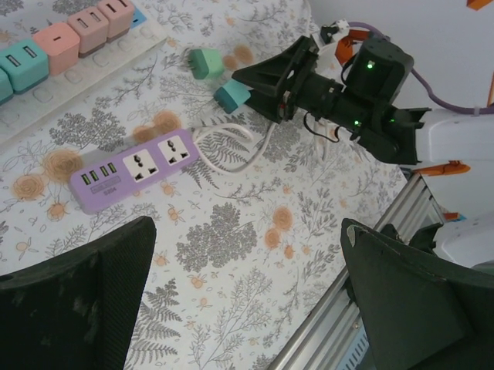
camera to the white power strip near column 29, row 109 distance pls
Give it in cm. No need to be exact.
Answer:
32 cm
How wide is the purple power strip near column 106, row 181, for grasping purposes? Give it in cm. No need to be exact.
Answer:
5 cm
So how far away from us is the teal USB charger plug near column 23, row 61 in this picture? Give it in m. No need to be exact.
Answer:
0.29 m
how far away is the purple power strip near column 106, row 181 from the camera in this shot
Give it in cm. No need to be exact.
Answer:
35 cm
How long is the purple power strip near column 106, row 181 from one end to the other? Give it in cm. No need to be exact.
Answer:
16 cm
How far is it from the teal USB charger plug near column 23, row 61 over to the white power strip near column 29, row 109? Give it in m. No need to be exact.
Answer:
0.05 m
